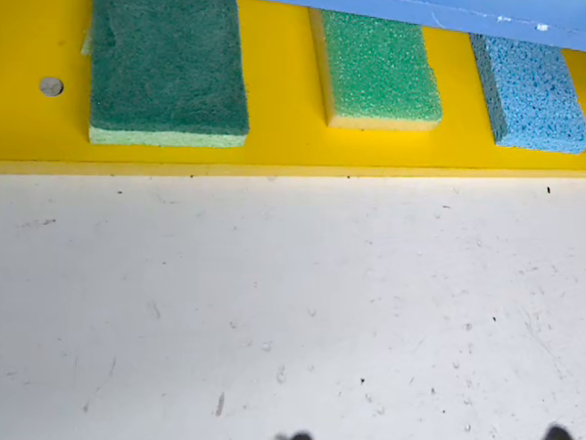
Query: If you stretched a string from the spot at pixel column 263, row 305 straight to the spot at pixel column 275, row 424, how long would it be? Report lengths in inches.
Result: approximately 2.0 in
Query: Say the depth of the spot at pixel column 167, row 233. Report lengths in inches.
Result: approximately 12.2 in
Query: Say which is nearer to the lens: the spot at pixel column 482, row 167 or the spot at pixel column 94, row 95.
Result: the spot at pixel column 94, row 95
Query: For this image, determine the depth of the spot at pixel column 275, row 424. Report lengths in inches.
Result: approximately 11.6 in
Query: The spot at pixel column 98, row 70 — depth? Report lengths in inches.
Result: approximately 11.5 in
